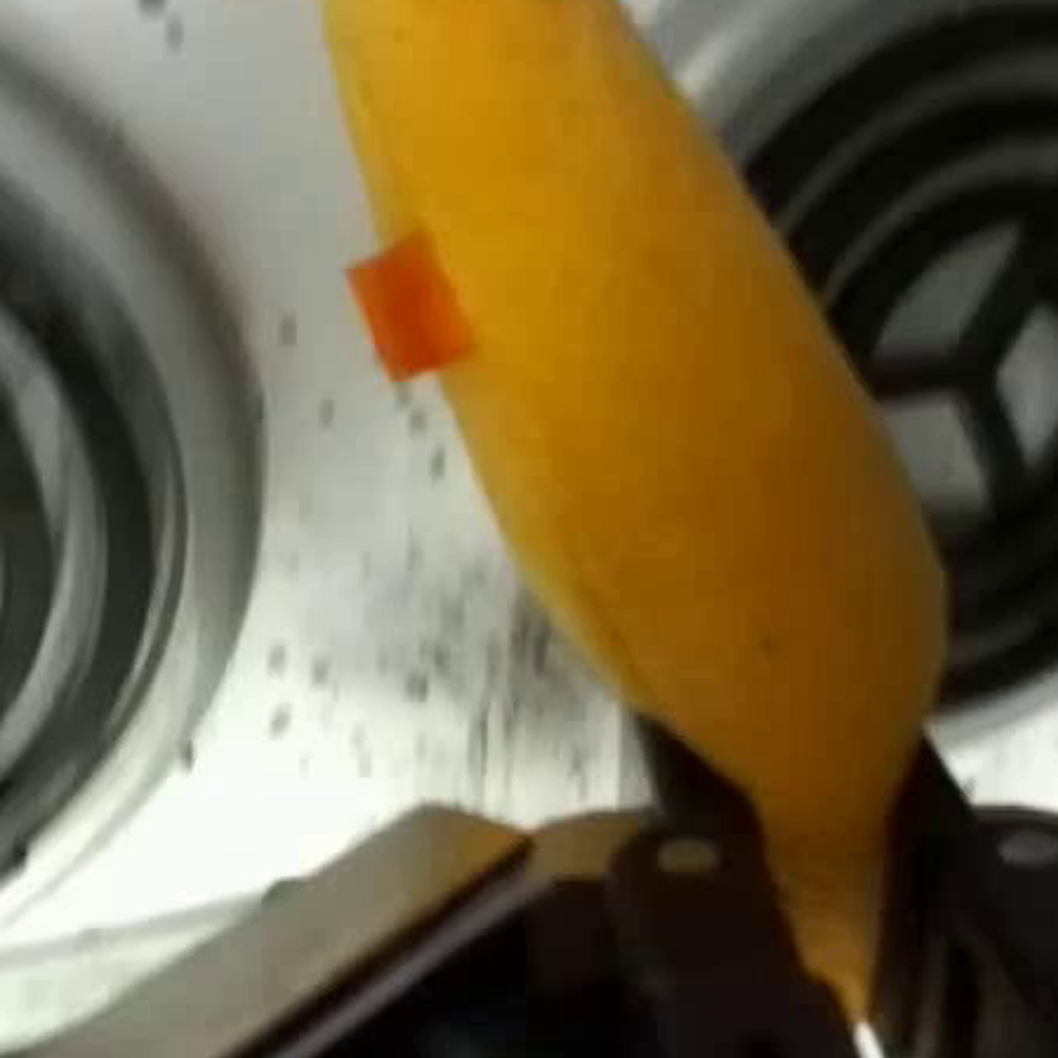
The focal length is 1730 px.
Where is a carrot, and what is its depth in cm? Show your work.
Pixel: (642, 331)
Endpoints: (478, 485), (800, 276)
Size in pixels = sqrt((800 - 478)^2 + (485 - 276)^2) = 384 px
Physical size: about 3.3 cm
Depth = focal length * physical size / size in pixels = 1730 * 3.3 / 384 = 14.9 cm
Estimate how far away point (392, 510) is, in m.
0.242
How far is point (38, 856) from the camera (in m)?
0.234
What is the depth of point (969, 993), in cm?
12.5
